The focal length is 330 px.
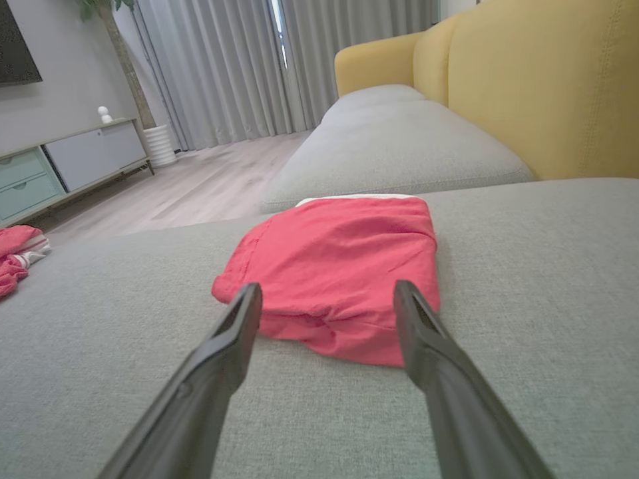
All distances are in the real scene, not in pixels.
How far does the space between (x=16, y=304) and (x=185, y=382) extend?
17.21 inches

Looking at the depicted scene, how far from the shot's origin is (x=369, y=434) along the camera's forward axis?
0.544 feet

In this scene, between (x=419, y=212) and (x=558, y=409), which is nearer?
(x=558, y=409)

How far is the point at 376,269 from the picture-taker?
0.777 feet

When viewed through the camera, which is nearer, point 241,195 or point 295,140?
point 241,195

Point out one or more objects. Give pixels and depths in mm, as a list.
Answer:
- low cabinet [30, 173]: 1958 mm
- folded garment [339, 265]: 249 mm

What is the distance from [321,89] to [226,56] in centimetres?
104.2

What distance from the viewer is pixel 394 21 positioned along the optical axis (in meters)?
3.225

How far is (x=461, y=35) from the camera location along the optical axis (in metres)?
1.216

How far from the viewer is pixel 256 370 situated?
8.38 inches

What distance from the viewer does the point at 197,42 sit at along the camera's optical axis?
11.610 feet

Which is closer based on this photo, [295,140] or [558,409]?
[558,409]

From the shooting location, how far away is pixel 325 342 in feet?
0.682

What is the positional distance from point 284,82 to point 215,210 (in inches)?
93.00

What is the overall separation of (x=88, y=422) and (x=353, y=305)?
0.626 feet

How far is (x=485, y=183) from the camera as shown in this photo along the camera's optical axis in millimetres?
595

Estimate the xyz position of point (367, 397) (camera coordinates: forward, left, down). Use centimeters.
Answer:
(18.3, -2.8, 9.2)

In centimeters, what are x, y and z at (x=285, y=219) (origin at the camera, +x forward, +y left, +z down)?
(31.4, 3.2, -1.9)
